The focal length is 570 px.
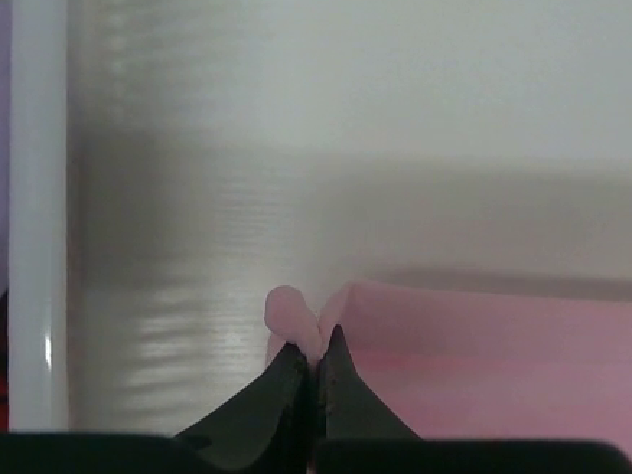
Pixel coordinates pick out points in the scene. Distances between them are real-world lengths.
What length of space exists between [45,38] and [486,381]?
0.636 feet

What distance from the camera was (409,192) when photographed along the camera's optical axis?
24.8cm

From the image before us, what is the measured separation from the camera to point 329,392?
96 millimetres

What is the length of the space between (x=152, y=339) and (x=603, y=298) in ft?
0.65

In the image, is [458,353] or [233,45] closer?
[458,353]

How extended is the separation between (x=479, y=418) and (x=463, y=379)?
0.02 meters

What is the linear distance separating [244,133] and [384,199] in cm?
6.7

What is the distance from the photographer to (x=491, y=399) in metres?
0.23

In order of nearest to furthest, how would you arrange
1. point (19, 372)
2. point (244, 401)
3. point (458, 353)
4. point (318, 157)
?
point (244, 401) < point (19, 372) < point (458, 353) < point (318, 157)

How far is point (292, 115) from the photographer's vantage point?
25.2 centimetres

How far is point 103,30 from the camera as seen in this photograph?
256 mm

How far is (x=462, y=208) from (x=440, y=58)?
0.222 feet

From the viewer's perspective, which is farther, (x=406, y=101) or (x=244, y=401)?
(x=406, y=101)

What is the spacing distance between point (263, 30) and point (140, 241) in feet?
0.35

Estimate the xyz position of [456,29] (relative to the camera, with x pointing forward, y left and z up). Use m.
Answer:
(0.256, -0.063, 0.092)

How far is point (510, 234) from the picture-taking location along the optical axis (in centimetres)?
24.6

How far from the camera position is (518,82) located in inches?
9.96

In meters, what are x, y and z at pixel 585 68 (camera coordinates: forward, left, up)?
(0.254, -0.121, 0.076)

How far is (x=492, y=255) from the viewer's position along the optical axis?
0.804 ft

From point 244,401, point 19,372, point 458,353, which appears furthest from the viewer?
point 458,353

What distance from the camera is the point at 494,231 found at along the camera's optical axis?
24.6 cm

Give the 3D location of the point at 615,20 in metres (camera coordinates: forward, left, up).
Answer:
(0.256, -0.136, 0.098)
